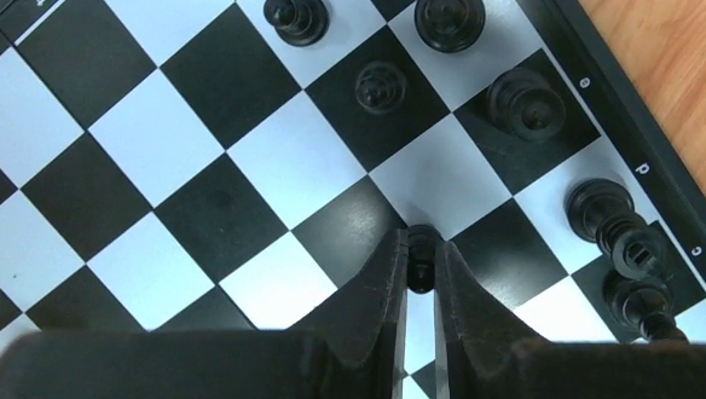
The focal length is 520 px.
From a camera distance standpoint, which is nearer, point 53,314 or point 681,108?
point 681,108

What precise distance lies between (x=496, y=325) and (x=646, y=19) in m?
0.122

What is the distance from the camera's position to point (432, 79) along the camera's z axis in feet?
0.489

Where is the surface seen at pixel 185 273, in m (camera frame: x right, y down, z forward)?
(-0.054, 0.024, 0.182)

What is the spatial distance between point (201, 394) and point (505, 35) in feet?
0.438

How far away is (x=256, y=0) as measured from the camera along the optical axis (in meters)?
0.153

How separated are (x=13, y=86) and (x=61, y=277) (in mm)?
64

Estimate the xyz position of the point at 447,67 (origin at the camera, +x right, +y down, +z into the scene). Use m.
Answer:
(0.027, -0.038, 0.147)

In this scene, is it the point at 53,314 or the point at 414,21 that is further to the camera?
the point at 53,314

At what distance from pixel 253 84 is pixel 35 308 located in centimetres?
11.3

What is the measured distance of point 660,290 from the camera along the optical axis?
14.5 cm

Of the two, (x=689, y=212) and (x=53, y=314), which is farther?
(x=53, y=314)

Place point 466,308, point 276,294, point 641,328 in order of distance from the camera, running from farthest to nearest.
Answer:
1. point 276,294
2. point 641,328
3. point 466,308

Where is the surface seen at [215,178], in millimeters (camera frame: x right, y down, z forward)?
(-42, -7, 170)

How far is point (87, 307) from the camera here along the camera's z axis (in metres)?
0.192

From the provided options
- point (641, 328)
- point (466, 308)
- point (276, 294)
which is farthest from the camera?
point (276, 294)

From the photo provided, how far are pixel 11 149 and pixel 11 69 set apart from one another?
0.025 metres

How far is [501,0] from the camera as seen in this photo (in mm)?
140

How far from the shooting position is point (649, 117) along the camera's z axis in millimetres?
141

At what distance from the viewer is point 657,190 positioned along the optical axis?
145 millimetres

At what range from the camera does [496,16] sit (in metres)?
0.141

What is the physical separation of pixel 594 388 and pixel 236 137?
14.7cm

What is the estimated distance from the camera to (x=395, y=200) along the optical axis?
0.528ft
